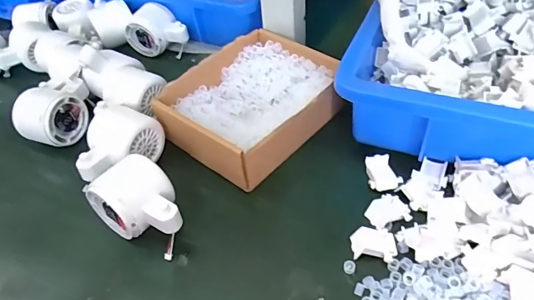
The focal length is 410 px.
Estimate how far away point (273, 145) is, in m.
0.411
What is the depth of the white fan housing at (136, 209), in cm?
34.9
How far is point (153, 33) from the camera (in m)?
0.532
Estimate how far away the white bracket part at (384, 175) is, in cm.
37.5
